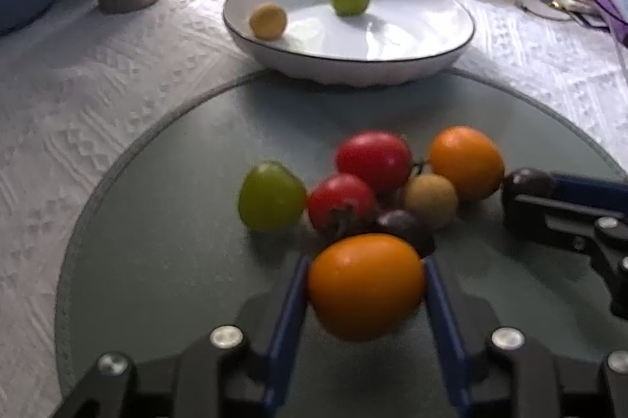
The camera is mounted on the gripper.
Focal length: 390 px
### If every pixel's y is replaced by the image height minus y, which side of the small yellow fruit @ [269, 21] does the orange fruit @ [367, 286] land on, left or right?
right

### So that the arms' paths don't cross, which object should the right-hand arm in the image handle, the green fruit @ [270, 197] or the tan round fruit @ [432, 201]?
the tan round fruit

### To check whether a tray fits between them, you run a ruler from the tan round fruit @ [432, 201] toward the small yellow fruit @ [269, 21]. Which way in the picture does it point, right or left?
left

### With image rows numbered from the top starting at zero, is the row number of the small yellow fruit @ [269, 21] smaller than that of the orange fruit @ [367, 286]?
yes

